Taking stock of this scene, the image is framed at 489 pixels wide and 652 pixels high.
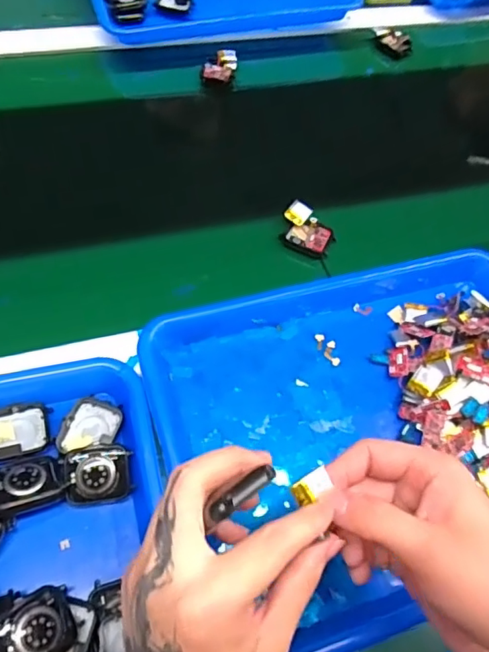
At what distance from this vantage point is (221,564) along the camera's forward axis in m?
0.215

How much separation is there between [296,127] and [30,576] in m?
0.577

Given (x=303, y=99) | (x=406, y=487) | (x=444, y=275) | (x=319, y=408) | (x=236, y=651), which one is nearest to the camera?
(x=236, y=651)

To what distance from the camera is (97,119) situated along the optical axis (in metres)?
0.985

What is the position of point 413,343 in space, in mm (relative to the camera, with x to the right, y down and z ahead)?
(139, 14, 431)

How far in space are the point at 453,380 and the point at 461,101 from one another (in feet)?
3.710

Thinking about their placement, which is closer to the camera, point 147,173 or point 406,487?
point 406,487

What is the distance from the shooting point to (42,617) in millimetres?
292

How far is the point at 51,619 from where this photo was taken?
0.293m

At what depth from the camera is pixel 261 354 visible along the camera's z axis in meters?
0.422

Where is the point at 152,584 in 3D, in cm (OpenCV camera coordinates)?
(-3.9, 10.8, 21.9)

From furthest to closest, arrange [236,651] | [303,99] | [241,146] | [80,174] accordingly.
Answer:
[241,146], [80,174], [303,99], [236,651]

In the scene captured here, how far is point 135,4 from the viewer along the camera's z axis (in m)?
0.624

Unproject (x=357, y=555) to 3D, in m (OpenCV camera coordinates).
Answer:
(0.058, 0.118, 0.269)

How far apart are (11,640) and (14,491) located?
82 millimetres

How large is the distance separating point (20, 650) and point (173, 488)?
5.71 inches

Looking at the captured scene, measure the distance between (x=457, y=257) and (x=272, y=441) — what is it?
24.3 centimetres

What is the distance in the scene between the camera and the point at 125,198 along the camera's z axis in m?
1.060

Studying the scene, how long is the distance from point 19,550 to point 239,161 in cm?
93.4

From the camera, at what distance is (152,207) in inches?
43.08

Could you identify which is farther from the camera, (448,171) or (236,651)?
(448,171)

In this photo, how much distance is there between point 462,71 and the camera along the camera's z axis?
1.229 meters

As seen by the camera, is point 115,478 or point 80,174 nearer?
point 115,478
